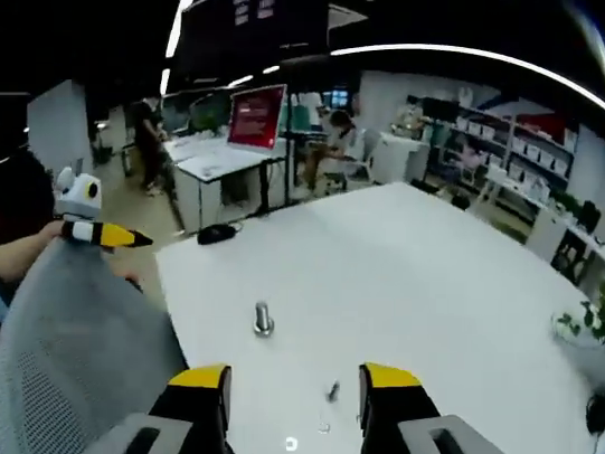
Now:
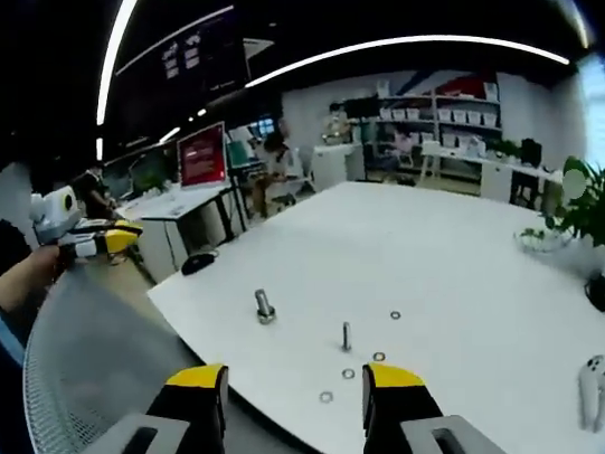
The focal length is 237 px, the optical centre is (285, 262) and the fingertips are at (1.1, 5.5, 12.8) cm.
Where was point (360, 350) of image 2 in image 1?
[344, 407]
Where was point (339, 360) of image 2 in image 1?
[321, 408]
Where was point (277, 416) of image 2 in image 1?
[241, 452]
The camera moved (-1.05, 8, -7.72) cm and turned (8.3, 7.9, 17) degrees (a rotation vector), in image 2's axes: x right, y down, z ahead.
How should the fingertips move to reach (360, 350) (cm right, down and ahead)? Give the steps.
Same point in image 1: (344, 407)
Lens distortion: too large to triangulate
Depth ≈ 35.1 cm
Right of the camera ≈ 12.1 cm
Down from the camera ≈ 14.3 cm
Offset = (right, down, depth) - fingertips = (12.1, 14.3, 35.1) - (1.1, 5.5, 12.8) = (11.0, 8.8, 22.3) cm
Between the fingers? no
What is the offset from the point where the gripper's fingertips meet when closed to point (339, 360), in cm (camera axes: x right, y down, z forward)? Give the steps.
Same point in image 1: (321, 408)
Lens distortion: too large to triangulate
Depth ≈ 34.4 cm
Right of the camera ≈ 8.5 cm
Down from the camera ≈ 15.6 cm
Offset = (right, down, depth) - fingertips = (8.5, 15.6, 34.4) - (1.1, 5.5, 12.8) = (7.4, 10.1, 21.6) cm
Between the fingers? no
